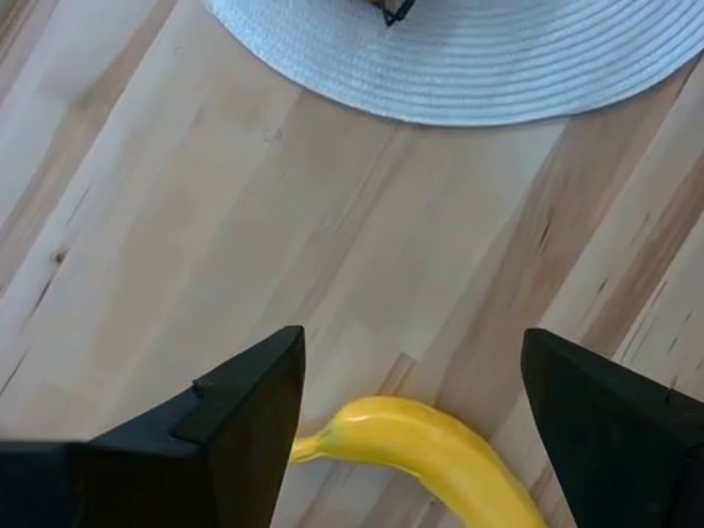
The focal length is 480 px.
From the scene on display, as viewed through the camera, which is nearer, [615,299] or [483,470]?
[483,470]

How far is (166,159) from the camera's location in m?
0.27

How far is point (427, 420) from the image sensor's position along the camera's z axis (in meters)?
0.23

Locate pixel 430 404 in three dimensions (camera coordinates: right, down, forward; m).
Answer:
(0.044, 0.077, 0.260)

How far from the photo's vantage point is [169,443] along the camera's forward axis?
5.9cm

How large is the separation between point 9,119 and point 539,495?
14.31 inches

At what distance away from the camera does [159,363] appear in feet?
0.88

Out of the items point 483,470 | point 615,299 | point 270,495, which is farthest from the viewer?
point 615,299

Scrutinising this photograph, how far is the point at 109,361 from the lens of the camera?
0.889 ft

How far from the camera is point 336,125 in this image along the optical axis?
0.27 metres

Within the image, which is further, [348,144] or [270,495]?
[348,144]

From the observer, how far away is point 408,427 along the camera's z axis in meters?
0.23

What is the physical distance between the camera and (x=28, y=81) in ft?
0.91

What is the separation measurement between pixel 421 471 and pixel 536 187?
0.531 ft

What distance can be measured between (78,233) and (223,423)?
25.2 cm

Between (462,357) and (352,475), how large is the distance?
0.294 ft

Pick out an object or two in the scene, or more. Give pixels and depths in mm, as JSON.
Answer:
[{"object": "banana", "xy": [420, 451], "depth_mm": 230}]

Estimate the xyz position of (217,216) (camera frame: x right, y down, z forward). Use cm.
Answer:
(-7.4, -2.7, 26.9)
